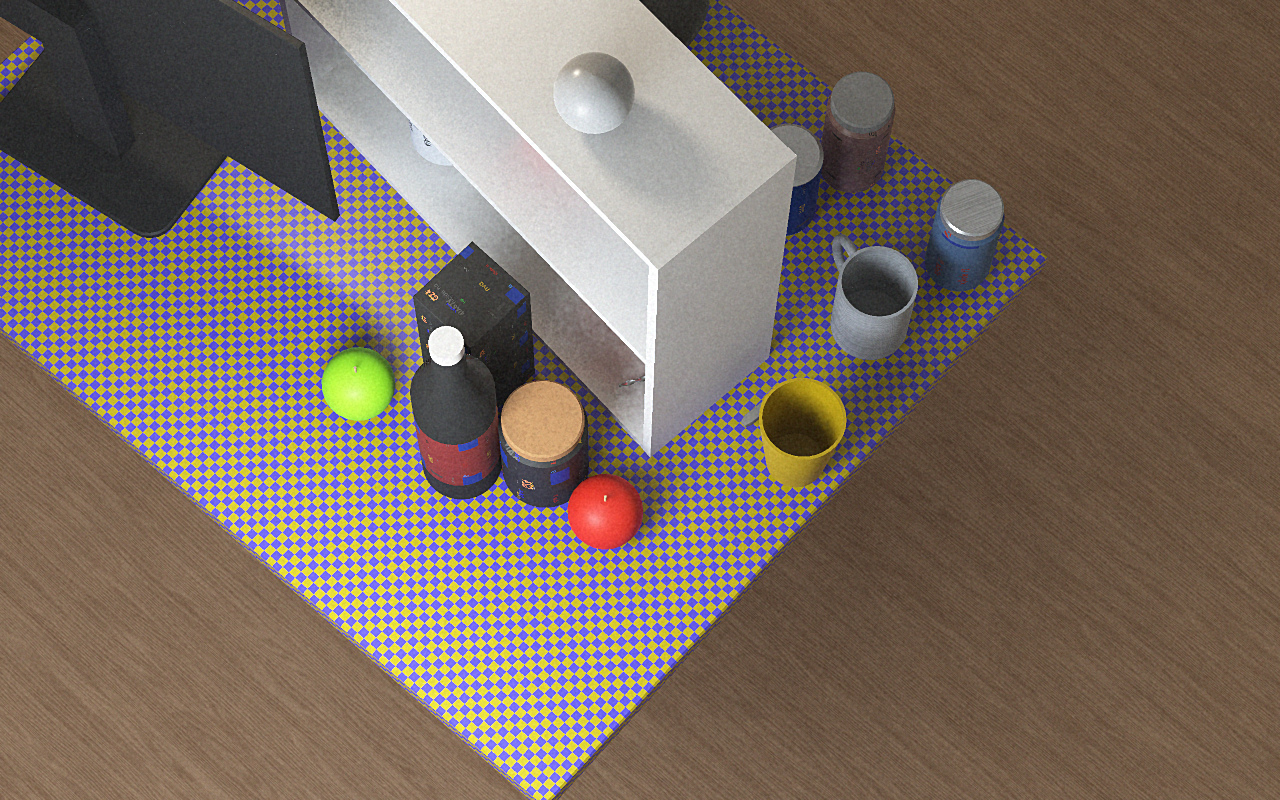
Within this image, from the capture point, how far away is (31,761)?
343.4 centimetres

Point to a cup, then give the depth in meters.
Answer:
(800, 429), 2.781 meters

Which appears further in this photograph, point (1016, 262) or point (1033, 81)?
point (1033, 81)

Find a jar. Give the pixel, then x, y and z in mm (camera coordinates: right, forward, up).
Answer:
(857, 131), at (205, 2757, 253)

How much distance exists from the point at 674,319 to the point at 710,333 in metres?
0.117

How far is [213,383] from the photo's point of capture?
2.805m

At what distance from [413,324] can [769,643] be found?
84.6 cm

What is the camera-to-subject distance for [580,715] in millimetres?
2692

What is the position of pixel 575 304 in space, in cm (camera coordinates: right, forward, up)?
(-6.2, 282.7, 9.2)

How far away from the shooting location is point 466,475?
270.4 cm

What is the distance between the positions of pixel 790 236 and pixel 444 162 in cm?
34.6

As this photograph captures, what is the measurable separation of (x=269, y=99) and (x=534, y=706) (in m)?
0.605

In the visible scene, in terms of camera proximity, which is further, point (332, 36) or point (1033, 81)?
point (1033, 81)

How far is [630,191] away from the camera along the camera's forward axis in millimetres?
2392

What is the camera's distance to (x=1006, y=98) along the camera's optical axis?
3.759 metres

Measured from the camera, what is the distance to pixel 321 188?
268.3 cm

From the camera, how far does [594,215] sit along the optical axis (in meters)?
2.622

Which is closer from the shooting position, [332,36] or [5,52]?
[332,36]

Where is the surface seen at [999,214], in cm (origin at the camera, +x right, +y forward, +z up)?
(33.5, 273.2, 17.3)
